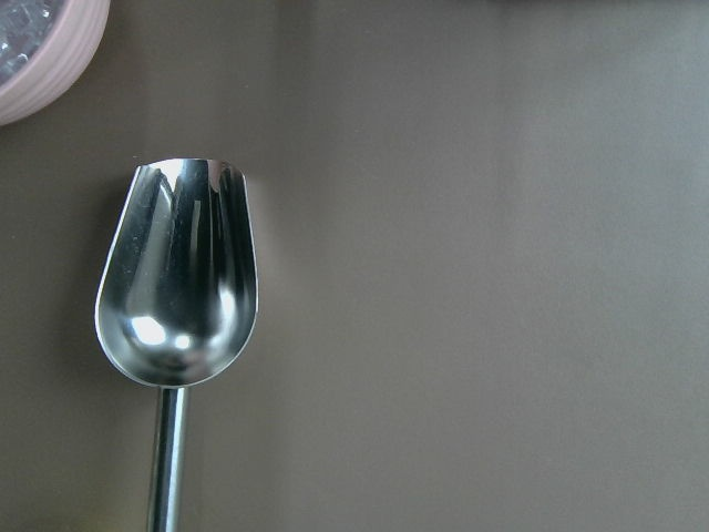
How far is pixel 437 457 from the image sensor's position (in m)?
0.35

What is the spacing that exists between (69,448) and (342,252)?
23.1cm

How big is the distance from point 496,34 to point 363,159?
0.12 meters

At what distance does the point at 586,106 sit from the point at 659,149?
5.8 cm

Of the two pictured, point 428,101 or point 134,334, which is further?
point 428,101

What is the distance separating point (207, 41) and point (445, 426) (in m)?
0.31

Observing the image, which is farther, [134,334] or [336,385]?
[336,385]

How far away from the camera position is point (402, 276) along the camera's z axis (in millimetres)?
349

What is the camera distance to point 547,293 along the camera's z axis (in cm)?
35.0

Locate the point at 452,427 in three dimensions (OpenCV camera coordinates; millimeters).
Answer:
(66, 112, 352)

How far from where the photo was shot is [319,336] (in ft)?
1.15

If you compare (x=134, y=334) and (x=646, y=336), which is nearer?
(x=134, y=334)

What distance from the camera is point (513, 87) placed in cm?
34.6

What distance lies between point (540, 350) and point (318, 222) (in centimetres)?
17.5

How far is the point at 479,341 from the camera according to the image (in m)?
0.35

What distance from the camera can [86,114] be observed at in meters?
0.34

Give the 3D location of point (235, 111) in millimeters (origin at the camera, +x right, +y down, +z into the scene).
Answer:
(-81, -103, 345)

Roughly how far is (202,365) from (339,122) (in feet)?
0.60

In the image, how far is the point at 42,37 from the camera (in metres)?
0.29

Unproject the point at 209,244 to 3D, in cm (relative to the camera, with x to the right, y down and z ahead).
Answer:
(-9.4, -1.3, 33.0)

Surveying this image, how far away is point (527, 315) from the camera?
0.35 meters
